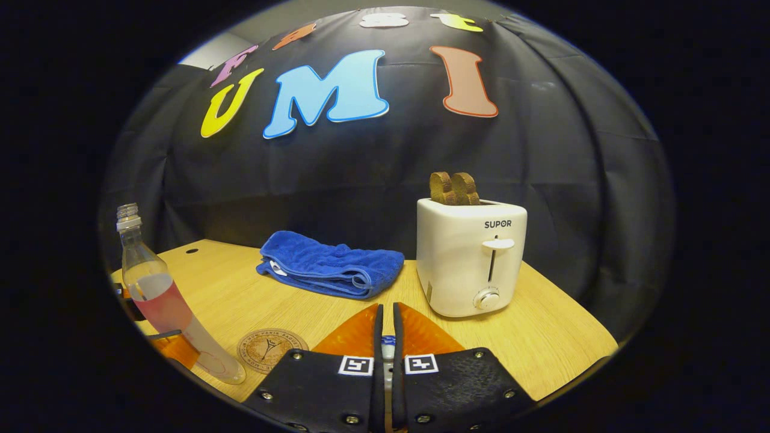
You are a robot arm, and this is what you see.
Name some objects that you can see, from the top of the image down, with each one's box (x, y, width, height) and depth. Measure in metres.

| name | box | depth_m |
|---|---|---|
| blue letter | [263, 50, 126, 89] | 0.350 |
| toast slice | [430, 172, 28, 34] | 0.263 |
| toast slice | [451, 173, 29, 33] | 0.267 |
| white toaster | [416, 198, 111, 119] | 0.186 |
| blue towel | [256, 231, 148, 68] | 0.364 |

